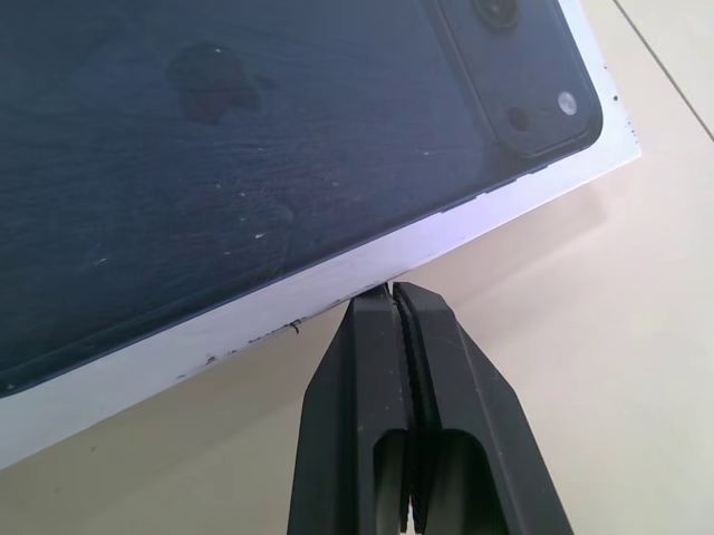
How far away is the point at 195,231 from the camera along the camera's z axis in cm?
8.1

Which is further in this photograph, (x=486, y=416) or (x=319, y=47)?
(x=319, y=47)

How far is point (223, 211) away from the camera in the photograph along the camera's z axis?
0.084 m

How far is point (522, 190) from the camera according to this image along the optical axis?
0.110 meters

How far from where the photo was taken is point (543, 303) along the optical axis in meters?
0.141

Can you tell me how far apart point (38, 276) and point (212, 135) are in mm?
39

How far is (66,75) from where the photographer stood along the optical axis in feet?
0.252

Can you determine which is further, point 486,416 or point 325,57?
point 325,57

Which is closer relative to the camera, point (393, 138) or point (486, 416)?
point (486, 416)

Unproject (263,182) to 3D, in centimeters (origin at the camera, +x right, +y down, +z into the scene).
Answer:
(-1.7, -1.7, 8.7)

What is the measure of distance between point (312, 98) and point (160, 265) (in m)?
0.046

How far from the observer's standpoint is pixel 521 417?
0.064 meters

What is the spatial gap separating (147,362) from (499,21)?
0.114 metres

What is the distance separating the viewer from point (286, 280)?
0.086 metres

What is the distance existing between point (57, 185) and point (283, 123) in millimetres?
43

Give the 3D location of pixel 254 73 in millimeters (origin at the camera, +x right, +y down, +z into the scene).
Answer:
(-20, -39, 88)

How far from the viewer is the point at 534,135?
0.113 meters

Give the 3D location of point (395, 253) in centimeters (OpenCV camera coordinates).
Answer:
(0.9, -0.3, 9.4)

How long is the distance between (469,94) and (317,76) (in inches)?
1.49

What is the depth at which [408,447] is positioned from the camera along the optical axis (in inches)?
2.39

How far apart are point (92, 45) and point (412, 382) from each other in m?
0.082
